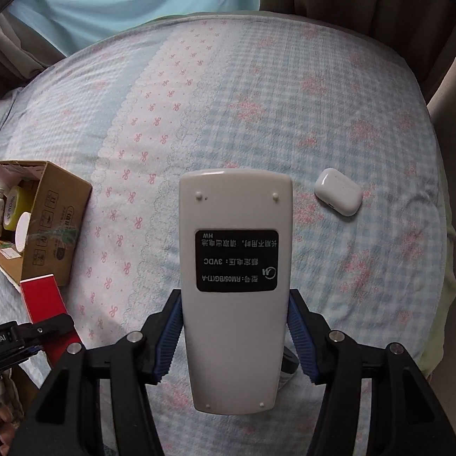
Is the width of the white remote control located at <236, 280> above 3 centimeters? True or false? True.
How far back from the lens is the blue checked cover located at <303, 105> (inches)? Approximately 9.6 inches.
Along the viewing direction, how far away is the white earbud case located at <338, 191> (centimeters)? Approximately 20.8 centimeters.
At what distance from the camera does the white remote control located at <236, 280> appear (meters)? Approximately 0.096 meters.
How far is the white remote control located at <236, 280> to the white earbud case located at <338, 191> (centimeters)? Approximately 17.5 centimeters.
